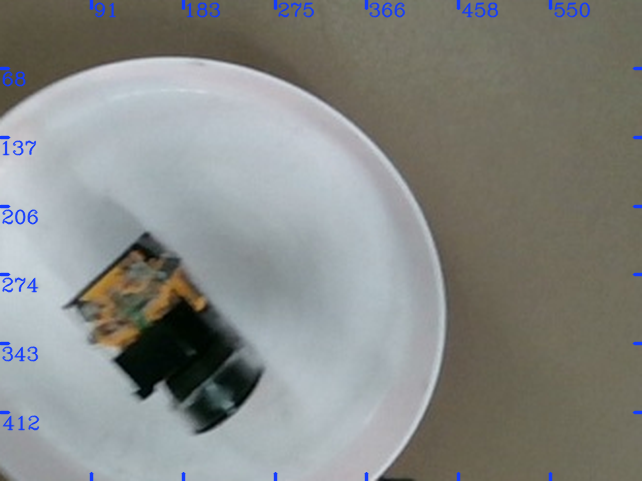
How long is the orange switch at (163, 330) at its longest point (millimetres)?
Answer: 65 mm
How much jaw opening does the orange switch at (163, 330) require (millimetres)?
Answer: 37 mm
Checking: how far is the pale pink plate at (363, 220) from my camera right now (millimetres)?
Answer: 259 mm
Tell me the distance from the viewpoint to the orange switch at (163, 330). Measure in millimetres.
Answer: 249 mm
